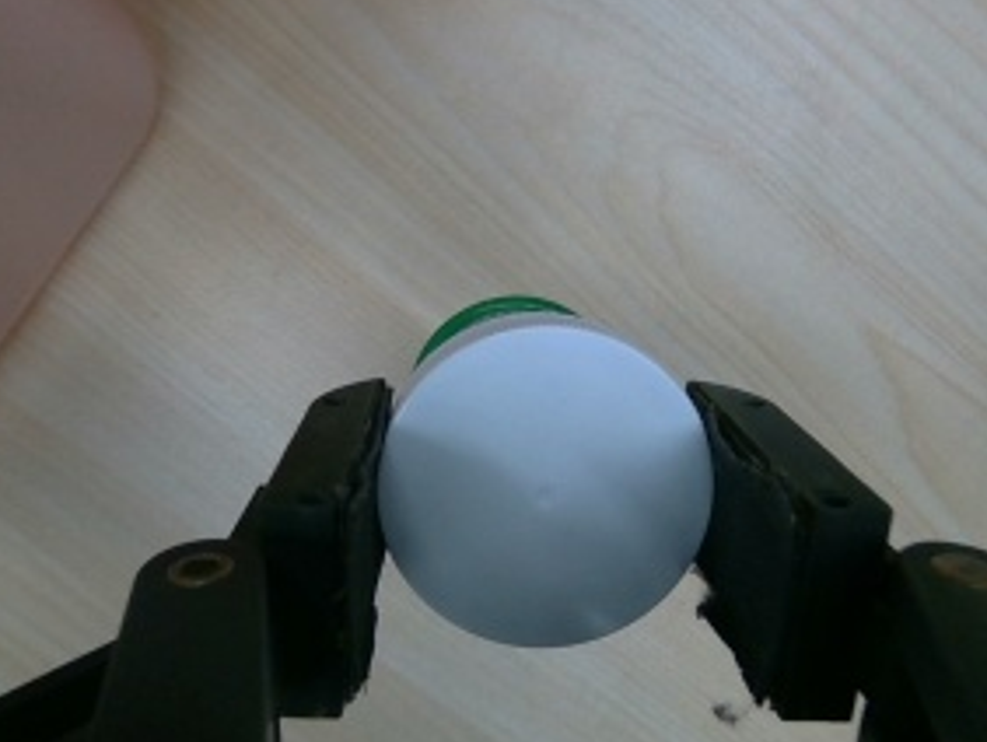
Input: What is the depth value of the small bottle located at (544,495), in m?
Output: 0.088 m
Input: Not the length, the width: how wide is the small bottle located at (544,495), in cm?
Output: 3.9 cm
